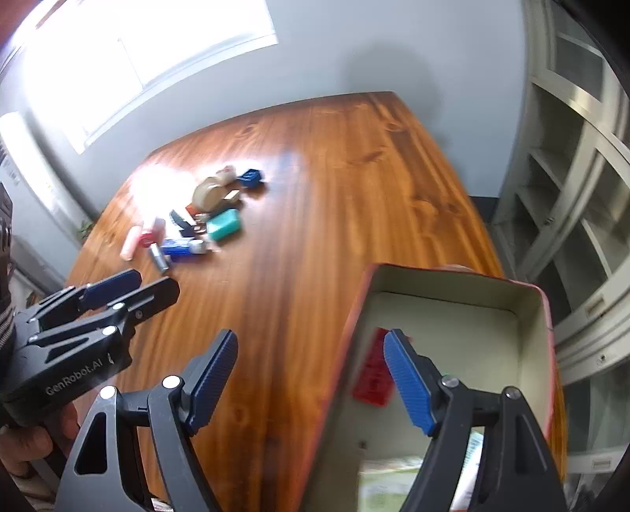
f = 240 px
Question: The surface at (230, 459) — depth, in m? No need to be exact. Answer in JSON.
Answer: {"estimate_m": 0.18}

Question: The surface at (443, 383) — depth, in m? No need to be exact. Answer in JSON.
Answer: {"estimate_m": 0.07}

Question: The surface at (312, 127) — depth, in m? No need to be exact. Answer in JSON.
Answer: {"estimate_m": 0.50}

Question: The surface at (427, 128) — depth, in m? No need to be exact. Answer in JSON.
Answer: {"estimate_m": 0.75}

Question: The surface at (313, 390) — depth, in m? No need to be exact. Answer in JSON.
Answer: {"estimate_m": 0.21}

Question: The surface at (285, 204) — depth, in m? No need to be exact. Answer in JSON.
Answer: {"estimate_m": 0.36}

